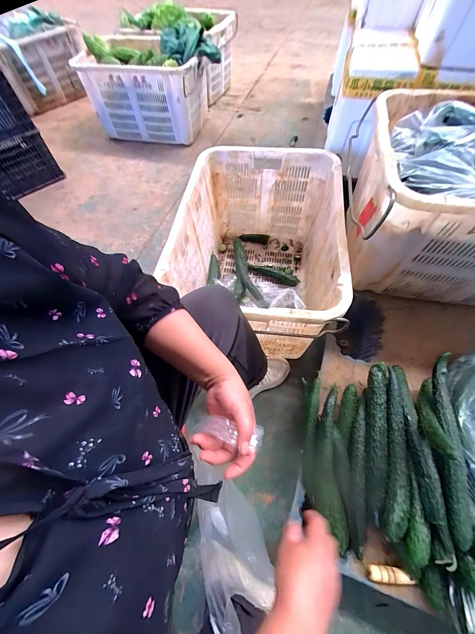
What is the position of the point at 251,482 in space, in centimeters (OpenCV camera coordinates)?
(3.8, 47.0, 67.6)

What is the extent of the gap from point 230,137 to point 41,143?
1070mm

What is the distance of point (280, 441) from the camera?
0.724 meters

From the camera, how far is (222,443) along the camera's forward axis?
338mm

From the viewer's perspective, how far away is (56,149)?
4.883 ft

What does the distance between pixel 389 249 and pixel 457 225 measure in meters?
0.134

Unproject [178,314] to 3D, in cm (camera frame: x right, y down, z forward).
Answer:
(-8.8, -0.2, 36.2)

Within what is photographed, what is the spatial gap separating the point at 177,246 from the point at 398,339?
0.701 meters

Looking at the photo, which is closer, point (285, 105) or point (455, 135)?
point (455, 135)

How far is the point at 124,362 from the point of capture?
0.215 m

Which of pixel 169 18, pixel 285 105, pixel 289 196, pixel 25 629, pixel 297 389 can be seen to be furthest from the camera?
pixel 285 105

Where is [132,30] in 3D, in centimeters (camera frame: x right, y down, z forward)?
(-54.6, -145.9, 136.0)

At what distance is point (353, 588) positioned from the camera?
0.572 meters

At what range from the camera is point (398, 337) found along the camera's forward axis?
0.760m

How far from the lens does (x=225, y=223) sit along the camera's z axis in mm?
1139

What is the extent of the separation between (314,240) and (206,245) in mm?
419

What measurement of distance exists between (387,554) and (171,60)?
189.6cm

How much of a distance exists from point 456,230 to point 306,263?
0.520 m

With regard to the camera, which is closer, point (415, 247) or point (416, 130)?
point (415, 247)

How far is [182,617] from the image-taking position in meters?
0.533

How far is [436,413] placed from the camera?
1.726 ft

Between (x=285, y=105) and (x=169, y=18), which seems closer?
(x=169, y=18)

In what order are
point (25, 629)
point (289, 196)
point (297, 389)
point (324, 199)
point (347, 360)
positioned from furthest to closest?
point (289, 196), point (324, 199), point (297, 389), point (347, 360), point (25, 629)
